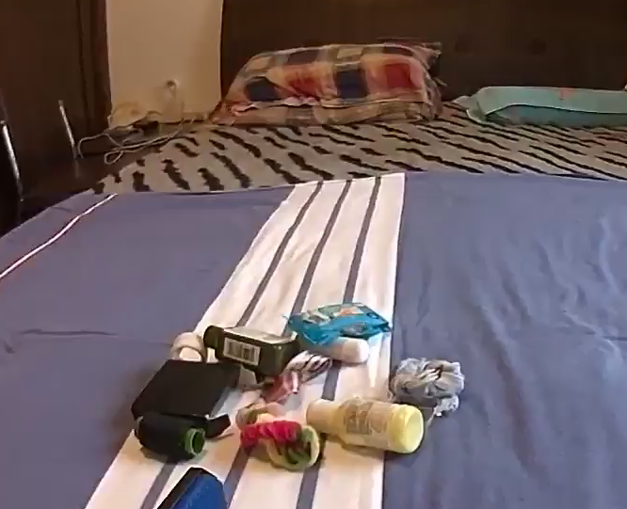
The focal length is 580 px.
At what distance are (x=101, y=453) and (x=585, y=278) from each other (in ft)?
1.73

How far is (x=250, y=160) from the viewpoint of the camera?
134.6 cm

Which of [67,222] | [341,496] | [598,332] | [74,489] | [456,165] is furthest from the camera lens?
[456,165]

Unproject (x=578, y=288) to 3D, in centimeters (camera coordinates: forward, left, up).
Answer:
(57.5, -28.2, -3.4)

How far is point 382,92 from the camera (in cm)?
163.5

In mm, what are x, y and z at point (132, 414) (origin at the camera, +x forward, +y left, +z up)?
(450, 154, -125)

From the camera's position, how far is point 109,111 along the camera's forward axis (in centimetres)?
227.8

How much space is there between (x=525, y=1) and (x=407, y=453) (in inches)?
73.72

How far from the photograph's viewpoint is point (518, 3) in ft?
5.90

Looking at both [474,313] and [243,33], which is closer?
[474,313]

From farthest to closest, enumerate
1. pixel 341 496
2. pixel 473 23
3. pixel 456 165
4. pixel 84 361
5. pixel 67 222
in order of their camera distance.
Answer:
1. pixel 473 23
2. pixel 456 165
3. pixel 67 222
4. pixel 84 361
5. pixel 341 496

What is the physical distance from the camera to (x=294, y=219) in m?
0.87

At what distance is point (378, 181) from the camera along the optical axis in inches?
40.79

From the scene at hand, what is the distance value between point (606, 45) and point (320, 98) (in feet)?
3.37

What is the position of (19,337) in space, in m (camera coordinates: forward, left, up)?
(0.601, 0.343, -0.083)

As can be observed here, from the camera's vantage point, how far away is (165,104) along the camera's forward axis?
222.1 cm

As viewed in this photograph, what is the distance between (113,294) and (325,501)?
442 millimetres

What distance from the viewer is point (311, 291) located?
0.63m

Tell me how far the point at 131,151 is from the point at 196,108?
49.2 cm

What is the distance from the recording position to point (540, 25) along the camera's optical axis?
180.1cm

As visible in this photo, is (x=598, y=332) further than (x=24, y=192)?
No

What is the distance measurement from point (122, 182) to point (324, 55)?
806mm

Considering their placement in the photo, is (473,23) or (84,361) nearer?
(84,361)
